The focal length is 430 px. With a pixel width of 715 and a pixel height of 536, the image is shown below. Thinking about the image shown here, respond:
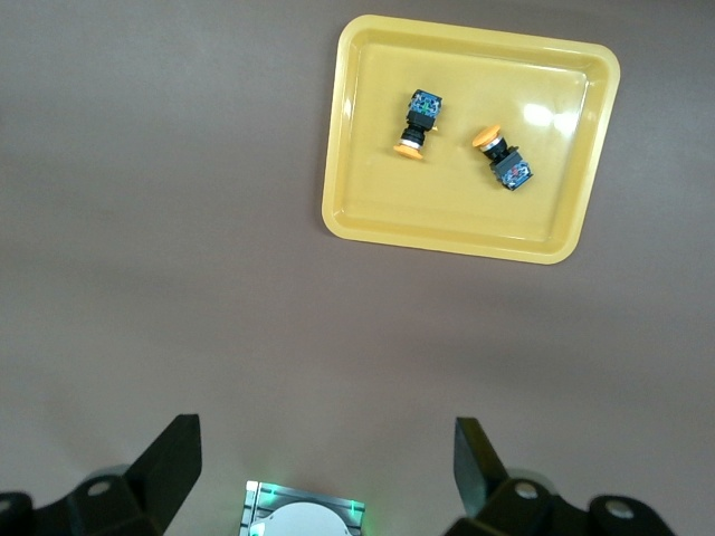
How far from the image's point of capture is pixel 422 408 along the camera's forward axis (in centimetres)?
65.3

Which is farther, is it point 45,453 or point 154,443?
point 45,453

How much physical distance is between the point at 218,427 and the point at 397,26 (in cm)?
61.8

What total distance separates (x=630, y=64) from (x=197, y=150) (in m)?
0.556

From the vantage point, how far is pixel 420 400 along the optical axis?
0.650 meters

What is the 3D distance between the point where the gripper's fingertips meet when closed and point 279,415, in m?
0.541

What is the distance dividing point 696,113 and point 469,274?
34.2 centimetres

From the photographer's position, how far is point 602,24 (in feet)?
1.687

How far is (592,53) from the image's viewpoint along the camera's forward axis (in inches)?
19.71

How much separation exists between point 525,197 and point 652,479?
50.0 centimetres

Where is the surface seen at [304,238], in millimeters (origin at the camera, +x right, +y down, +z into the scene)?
(-77, -43, 593)

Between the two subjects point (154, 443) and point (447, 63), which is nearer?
point (154, 443)

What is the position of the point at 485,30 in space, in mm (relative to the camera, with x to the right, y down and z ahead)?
(145, -277, 497)

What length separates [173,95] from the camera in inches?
21.68

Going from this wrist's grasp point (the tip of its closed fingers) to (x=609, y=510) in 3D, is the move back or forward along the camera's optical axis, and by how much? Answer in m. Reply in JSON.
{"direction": "back", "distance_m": 0.068}

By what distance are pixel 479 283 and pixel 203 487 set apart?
1.816ft

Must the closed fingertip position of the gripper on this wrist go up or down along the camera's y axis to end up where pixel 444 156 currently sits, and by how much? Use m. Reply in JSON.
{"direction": "up", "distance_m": 0.206}

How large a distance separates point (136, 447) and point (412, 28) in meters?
0.731

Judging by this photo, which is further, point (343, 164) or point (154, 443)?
point (343, 164)

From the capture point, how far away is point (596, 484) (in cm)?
67.8

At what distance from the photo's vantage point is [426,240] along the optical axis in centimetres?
56.6

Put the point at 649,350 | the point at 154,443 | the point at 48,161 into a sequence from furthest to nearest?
the point at 649,350
the point at 48,161
the point at 154,443

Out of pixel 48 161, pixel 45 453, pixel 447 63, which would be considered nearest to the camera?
pixel 447 63

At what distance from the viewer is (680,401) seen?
63.7cm

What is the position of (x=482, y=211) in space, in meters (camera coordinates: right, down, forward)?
(0.163, -0.078, 0.578)

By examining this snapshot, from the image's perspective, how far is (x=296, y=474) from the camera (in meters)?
0.693

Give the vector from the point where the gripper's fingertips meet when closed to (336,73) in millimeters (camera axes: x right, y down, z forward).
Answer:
(-17, -294, 349)
